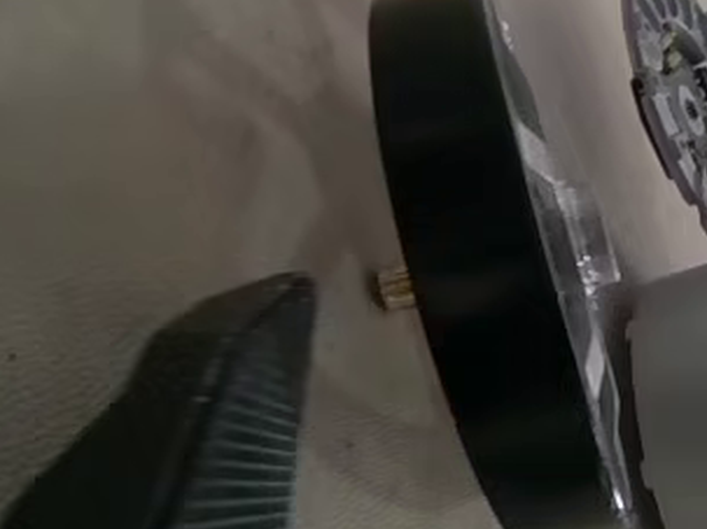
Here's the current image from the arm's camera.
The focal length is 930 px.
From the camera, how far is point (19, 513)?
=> Approx. 7.3 cm
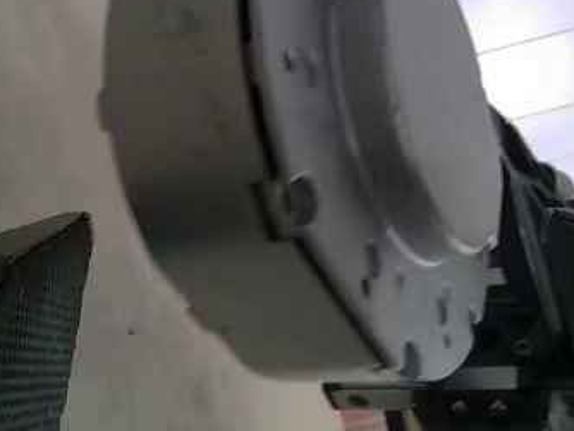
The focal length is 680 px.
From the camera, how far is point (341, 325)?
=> Approx. 8.9 cm
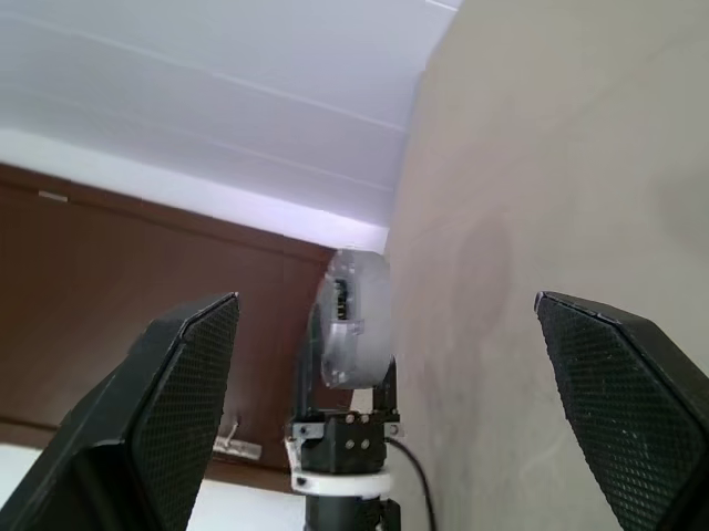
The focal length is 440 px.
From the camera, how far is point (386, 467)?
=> Approx. 27.7 cm
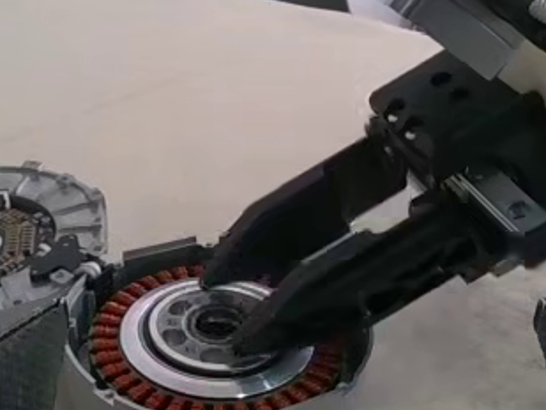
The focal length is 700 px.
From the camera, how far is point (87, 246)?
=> Approx. 23.1 cm
